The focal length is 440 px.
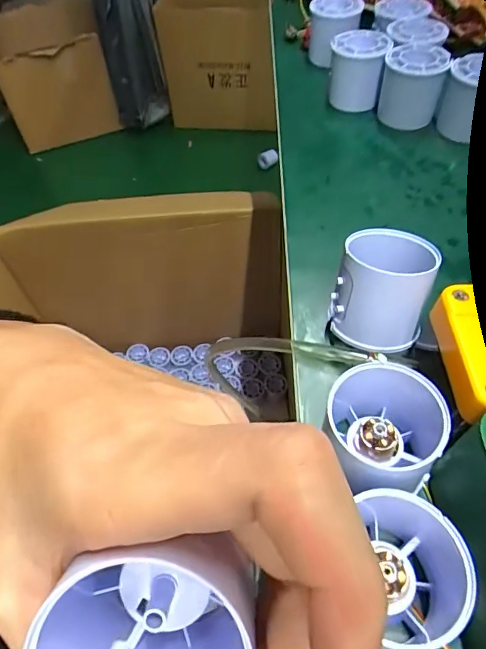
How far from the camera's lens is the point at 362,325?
25.1cm

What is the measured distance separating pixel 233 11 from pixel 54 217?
1.094 meters

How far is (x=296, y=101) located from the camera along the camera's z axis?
456 millimetres

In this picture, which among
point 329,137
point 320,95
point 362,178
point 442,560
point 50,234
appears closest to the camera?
point 442,560

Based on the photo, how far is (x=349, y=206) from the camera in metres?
0.352

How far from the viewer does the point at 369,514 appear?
20.0cm

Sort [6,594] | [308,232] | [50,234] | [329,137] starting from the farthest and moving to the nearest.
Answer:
1. [50,234]
2. [329,137]
3. [308,232]
4. [6,594]

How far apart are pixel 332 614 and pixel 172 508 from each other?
1.36 inches

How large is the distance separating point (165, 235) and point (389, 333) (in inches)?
26.32

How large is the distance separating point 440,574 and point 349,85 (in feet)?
1.349

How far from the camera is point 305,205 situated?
0.355 metres

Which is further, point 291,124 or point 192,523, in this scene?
point 291,124

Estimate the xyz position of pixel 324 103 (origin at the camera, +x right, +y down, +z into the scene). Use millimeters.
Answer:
(84, -227, 450)

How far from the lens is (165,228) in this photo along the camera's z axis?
2.746ft

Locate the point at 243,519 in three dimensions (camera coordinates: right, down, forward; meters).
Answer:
(0.000, 0.038, 0.085)

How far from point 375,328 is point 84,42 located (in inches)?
72.68

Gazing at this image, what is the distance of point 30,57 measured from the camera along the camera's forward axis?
1.533m

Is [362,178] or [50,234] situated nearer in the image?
[362,178]

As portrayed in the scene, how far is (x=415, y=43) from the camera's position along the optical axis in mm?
399

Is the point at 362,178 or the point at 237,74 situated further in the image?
the point at 237,74

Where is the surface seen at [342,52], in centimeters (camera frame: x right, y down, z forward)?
(9.1, -24.8, 40.0)

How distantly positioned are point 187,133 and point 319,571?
2.094 meters

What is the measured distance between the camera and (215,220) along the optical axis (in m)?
0.824
